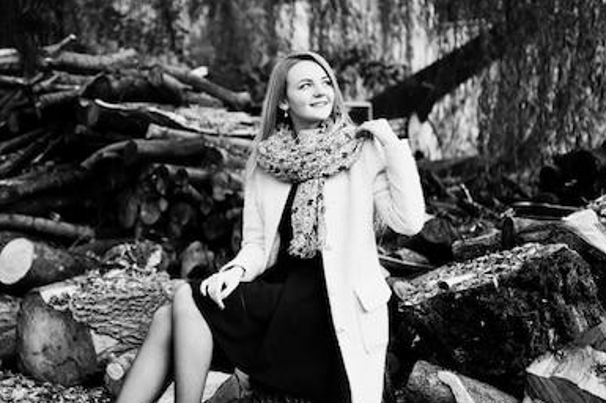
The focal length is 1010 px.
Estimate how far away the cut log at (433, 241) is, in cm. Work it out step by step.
Endpoints: (414, 252), (450, 221)
Physical size ≈ 22.2 cm
Size in the image = sqrt((450 - 414)^2 + (252 - 221)^2) = 48 px
Depth = focal length * physical size / size in the image = 1010 * 22.2 / 48 = 467.1 cm
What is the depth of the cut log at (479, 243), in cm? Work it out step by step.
Endpoints: (452, 252), (501, 238)
Physical size ≈ 22.4 cm
Size in the image = sqrt((501 - 452)^2 + (252 - 238)^2) = 51 px
Depth = focal length * physical size / size in the image = 1010 * 22.4 / 51 = 443.6 cm
